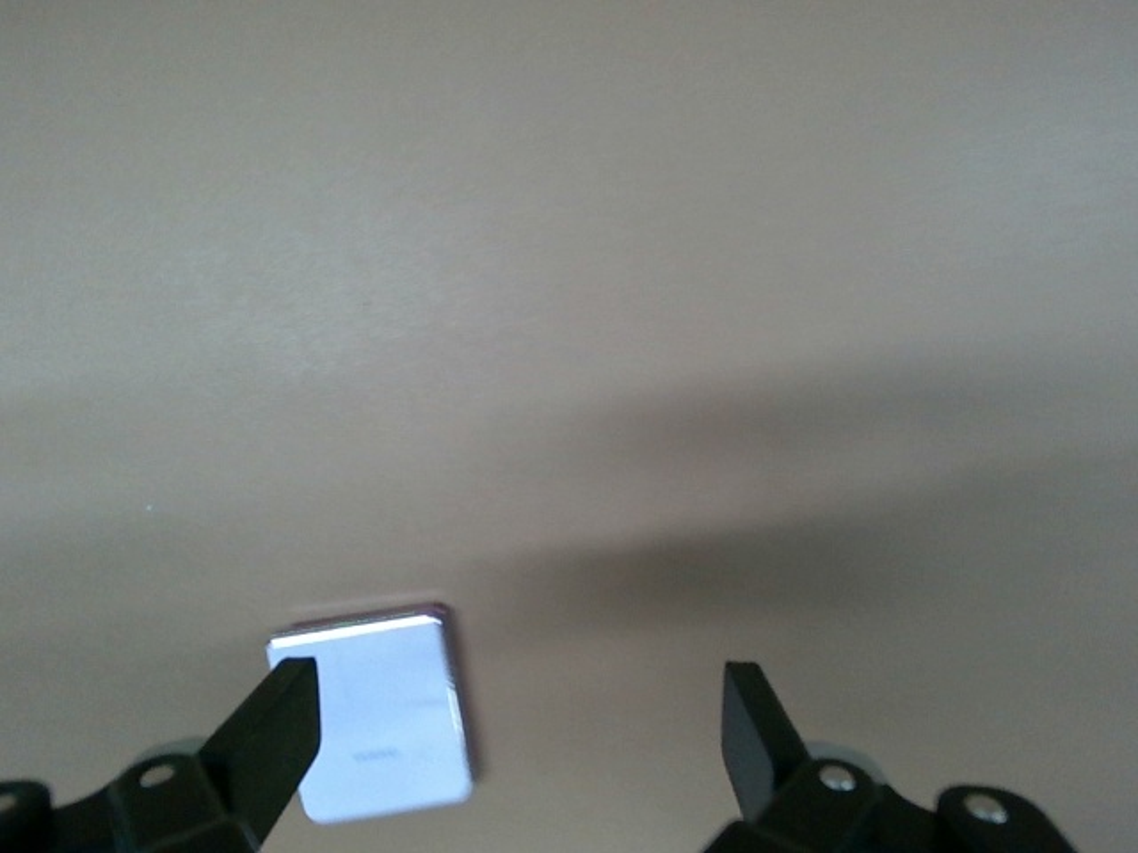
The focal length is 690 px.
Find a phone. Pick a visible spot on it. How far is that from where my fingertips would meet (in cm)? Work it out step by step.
Where the fingertips would meet: pixel (528, 679), depth ≈ 16.4 cm
Phone: pixel (376, 717), depth ≈ 29.3 cm
Ahead = object depth - fingertip depth = 29.3 - 16.4 = 12.9 cm
Right of the fingertips ≈ -7.4 cm
Down from the fingertips ≈ 6.4 cm
Distance = √(ahead² + right² + down²) = √(12.9² + (-7.4)² + 6.4²) = 16.2 cm
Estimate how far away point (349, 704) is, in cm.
29.2
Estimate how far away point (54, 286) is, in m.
0.287
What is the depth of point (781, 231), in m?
0.282
